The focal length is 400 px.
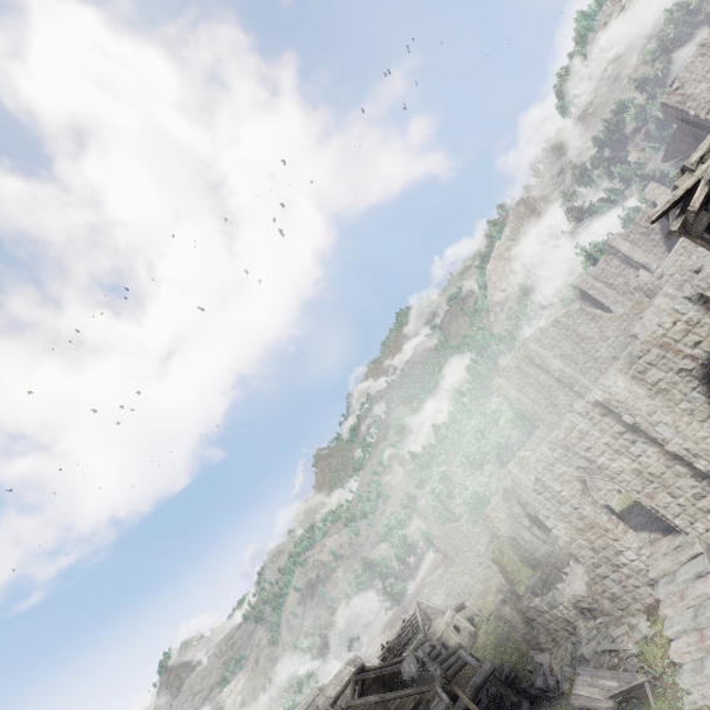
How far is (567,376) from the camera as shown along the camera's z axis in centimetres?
3540

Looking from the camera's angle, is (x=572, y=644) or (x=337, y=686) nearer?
(x=572, y=644)

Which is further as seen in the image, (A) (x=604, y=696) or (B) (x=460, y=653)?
(B) (x=460, y=653)

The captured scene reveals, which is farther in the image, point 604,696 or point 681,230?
point 604,696

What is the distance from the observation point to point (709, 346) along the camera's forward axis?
1334cm

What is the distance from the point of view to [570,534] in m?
18.4

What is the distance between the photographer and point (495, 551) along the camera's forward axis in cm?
3405

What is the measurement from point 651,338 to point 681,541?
27.1 feet

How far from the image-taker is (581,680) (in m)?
15.9

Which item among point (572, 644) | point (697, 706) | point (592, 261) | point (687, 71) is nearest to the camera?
point (697, 706)

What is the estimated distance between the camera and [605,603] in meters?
17.9

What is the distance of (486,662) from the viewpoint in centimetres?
2116

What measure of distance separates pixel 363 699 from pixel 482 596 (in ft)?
115

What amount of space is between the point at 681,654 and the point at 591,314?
25747mm

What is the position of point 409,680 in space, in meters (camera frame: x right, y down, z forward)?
(4.03, 23.67, 28.25)

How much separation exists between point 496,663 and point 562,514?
51.8ft

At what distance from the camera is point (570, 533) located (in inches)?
723

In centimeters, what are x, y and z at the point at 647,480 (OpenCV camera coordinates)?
(1166, 502, 1566)

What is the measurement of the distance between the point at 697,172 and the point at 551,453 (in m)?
13.6

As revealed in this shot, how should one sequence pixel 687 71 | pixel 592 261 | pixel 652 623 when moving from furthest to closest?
pixel 592 261, pixel 687 71, pixel 652 623

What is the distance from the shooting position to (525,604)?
21.2 m

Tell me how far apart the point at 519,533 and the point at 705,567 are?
12.7 meters

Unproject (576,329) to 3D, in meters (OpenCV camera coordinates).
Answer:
(19.00, -2.04, 34.34)
